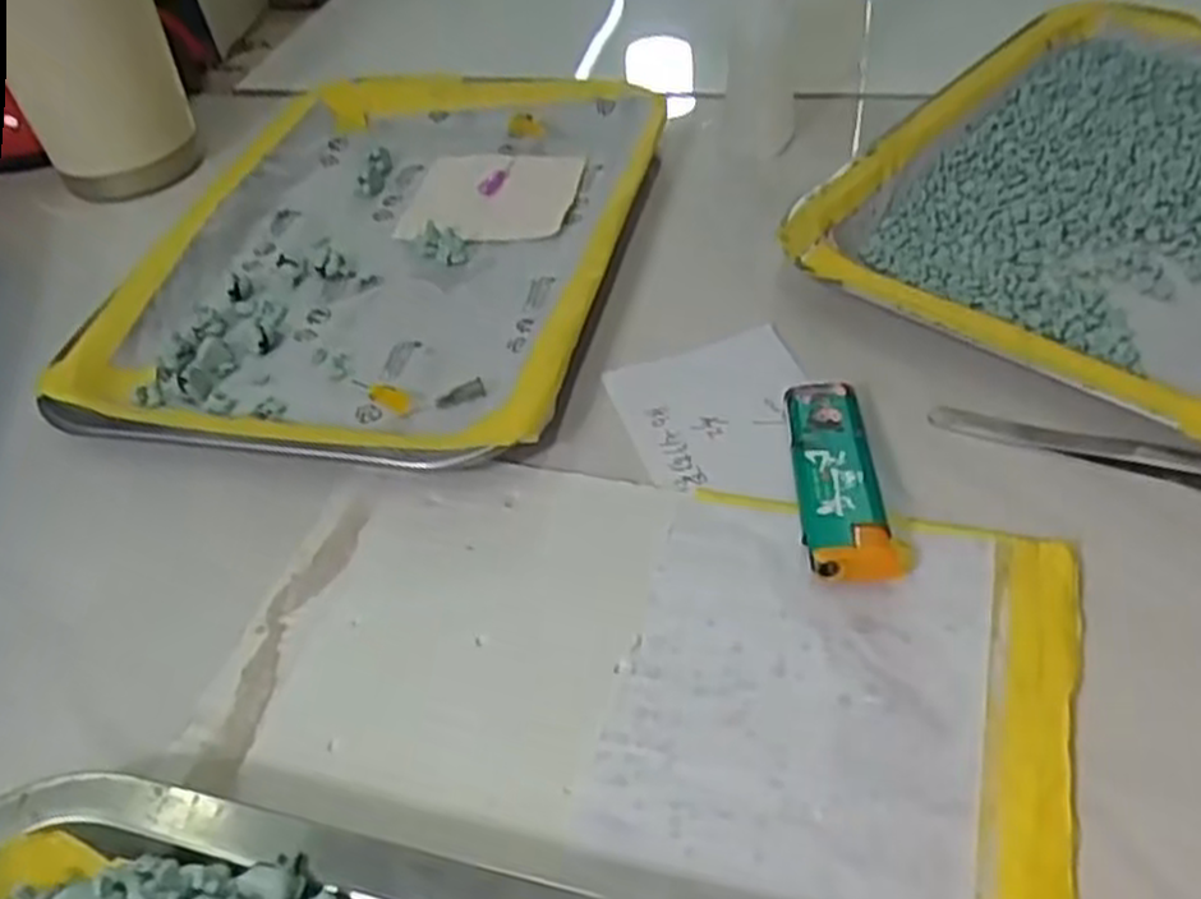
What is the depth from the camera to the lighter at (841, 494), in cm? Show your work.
Opposite edges: (803, 384), (870, 582)
Real size parallel to the image plane ~ 6.1 cm
Size in the image = sqrt((870 - 803)**2 + (582 - 384)**2) = 209 px
Focal length ~ 1010 px
Depth = focal length * real size / size in the image = 1010 * 6.1 / 209 = 29.5 cm
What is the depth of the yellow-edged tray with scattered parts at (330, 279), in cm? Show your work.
Opposite edges: (37, 402), (663, 101)
Real size parallel to the image plane ~ 28.0 cm
Size in the image = sqrt((663 - 37)**2 + (402 - 101)**2) = 695 px
Depth = focal length * real size / size in the image = 1010 * 28.0 / 695 = 40.7 cm
